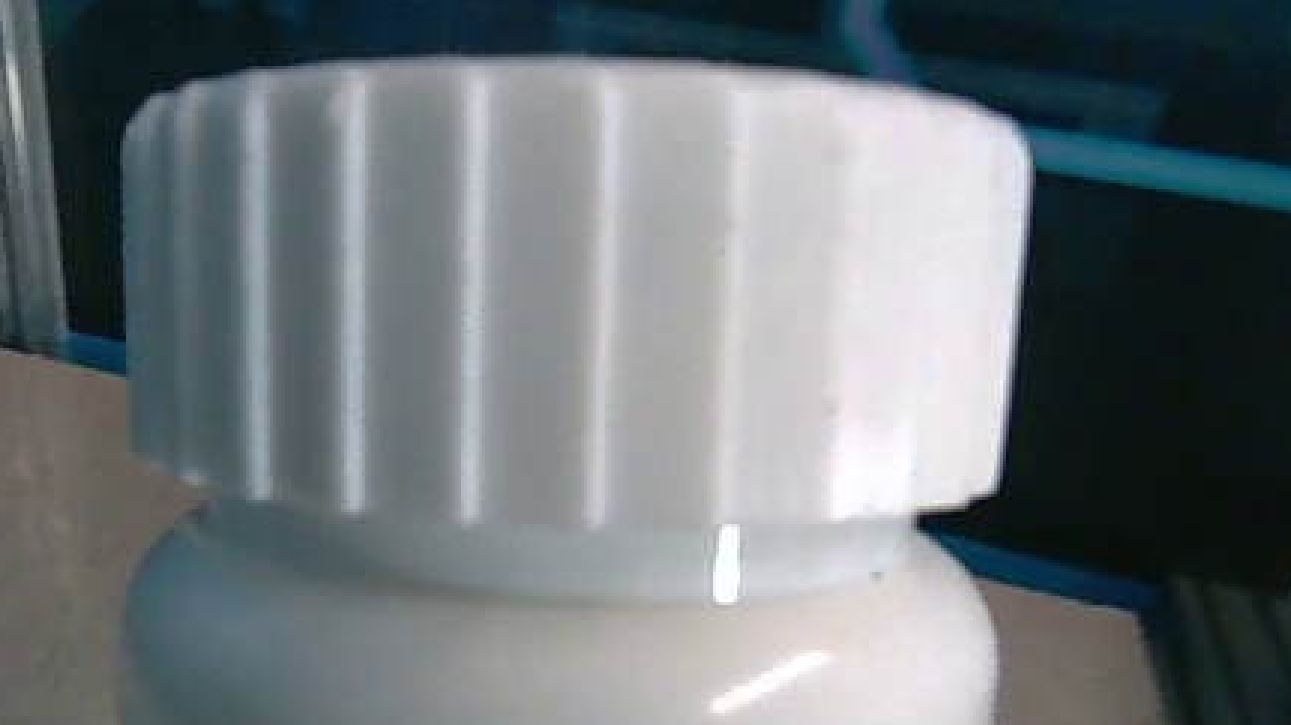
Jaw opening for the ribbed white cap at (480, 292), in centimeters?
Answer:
1.7 centimeters or so.
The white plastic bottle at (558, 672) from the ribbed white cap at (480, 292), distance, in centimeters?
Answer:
roughly 1.5 centimeters
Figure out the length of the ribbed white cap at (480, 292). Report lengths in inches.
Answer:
Around 1.6 inches long.
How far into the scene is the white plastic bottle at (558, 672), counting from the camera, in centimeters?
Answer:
I'd say 4.5 centimeters.
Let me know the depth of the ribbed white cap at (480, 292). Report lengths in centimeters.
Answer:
It's 4.1 centimeters away.
